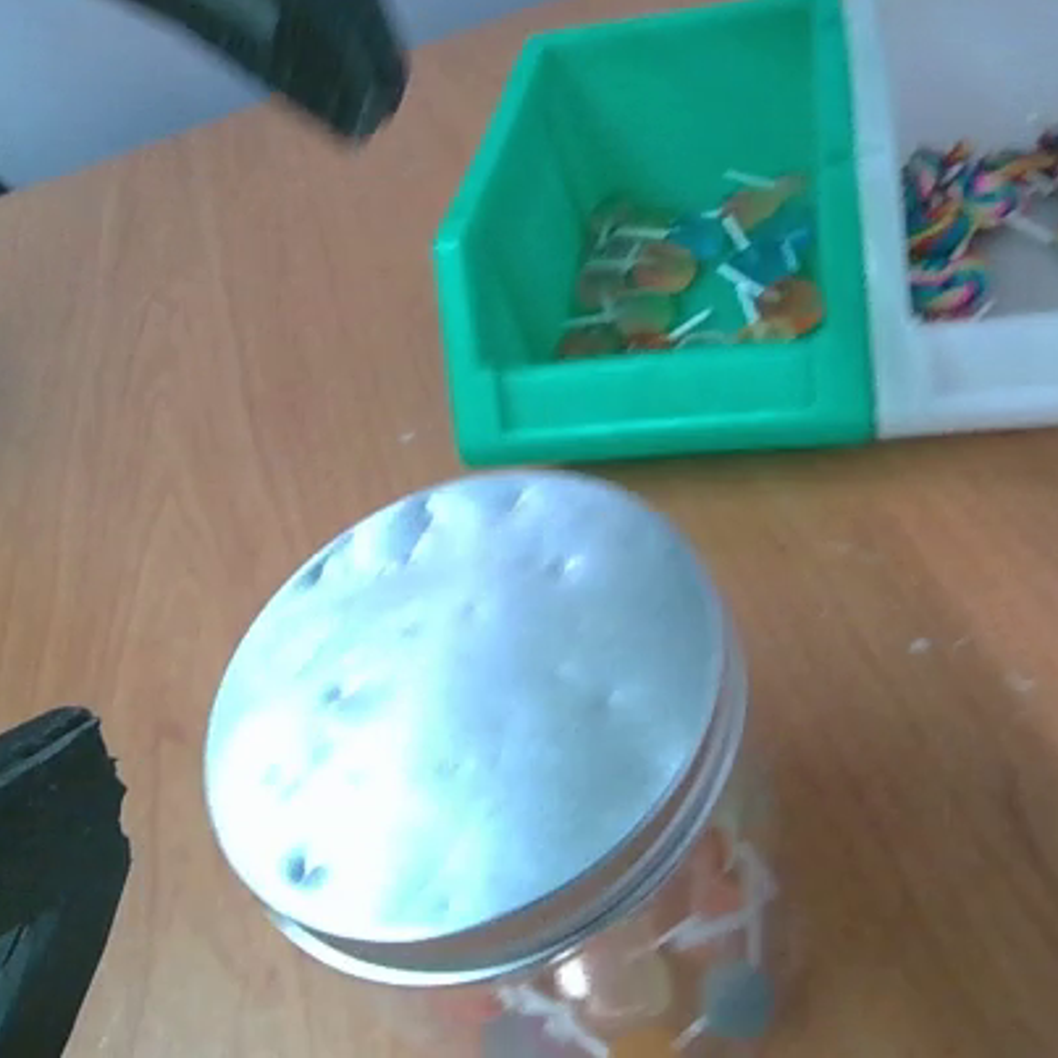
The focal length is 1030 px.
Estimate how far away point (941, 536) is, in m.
0.281
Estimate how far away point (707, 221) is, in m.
0.403
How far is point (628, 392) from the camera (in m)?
0.293
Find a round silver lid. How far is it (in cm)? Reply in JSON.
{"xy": [468, 702], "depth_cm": 15.5}
